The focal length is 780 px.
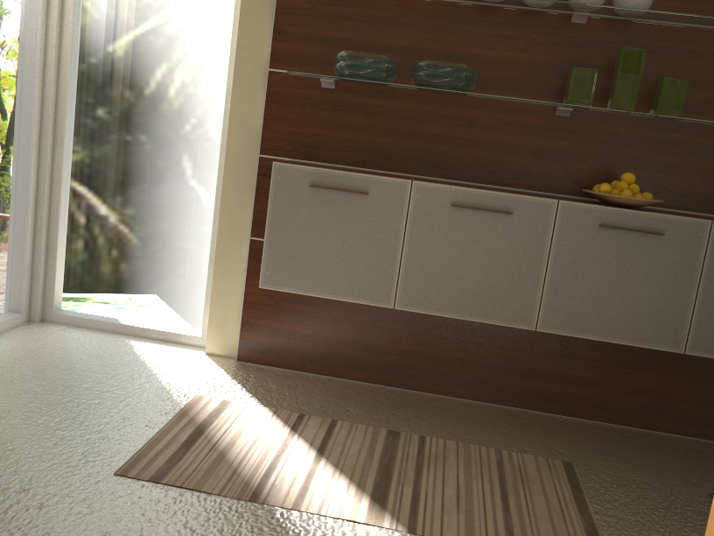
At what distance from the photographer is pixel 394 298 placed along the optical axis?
3.42m

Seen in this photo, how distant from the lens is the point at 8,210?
3.78m

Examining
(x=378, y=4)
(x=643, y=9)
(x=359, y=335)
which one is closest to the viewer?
(x=643, y=9)

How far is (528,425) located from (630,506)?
2.50 ft

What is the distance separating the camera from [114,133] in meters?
3.96

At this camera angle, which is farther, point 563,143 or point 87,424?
point 563,143

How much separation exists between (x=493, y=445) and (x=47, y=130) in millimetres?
2679

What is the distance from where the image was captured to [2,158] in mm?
3652

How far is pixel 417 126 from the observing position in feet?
11.9

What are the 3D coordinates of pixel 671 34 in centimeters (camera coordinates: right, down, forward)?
(138, -102, 345)

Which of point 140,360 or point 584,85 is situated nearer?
point 584,85

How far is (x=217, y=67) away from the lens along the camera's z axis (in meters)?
3.85

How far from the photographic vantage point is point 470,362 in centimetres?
378

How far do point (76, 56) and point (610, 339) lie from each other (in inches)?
115

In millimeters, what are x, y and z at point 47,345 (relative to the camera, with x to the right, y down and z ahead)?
(-1517, 380, 3749)

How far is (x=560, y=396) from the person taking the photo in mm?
3752

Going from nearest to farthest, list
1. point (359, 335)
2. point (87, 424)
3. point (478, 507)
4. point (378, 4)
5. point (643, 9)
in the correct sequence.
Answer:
point (478, 507)
point (87, 424)
point (643, 9)
point (378, 4)
point (359, 335)

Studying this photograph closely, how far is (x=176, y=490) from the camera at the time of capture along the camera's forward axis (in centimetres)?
248

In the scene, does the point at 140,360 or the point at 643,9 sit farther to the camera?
the point at 140,360

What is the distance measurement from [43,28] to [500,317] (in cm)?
264

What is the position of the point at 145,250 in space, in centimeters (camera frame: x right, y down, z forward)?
(-111, -9, 404)

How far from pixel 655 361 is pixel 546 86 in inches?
54.0

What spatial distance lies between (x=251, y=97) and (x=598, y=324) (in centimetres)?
191
